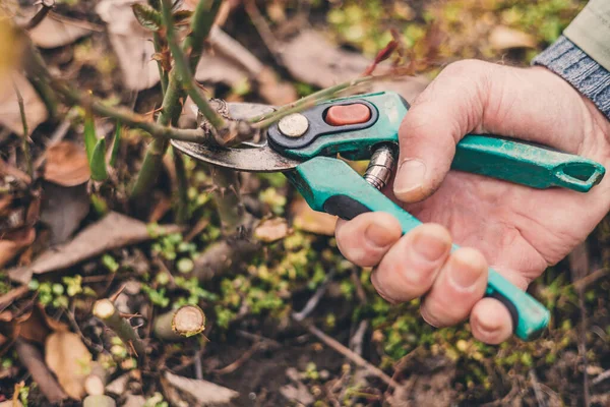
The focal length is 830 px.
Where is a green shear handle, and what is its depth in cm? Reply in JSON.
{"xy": [377, 201], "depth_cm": 39.0}
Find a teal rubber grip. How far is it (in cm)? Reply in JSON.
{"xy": [466, 150], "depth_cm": 42.8}
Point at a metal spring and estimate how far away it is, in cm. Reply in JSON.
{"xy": [380, 167], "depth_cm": 40.9}
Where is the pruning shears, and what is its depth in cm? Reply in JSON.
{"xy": [379, 147], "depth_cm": 42.0}
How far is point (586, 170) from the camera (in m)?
0.42
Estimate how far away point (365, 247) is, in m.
0.39
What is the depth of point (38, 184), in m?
0.45
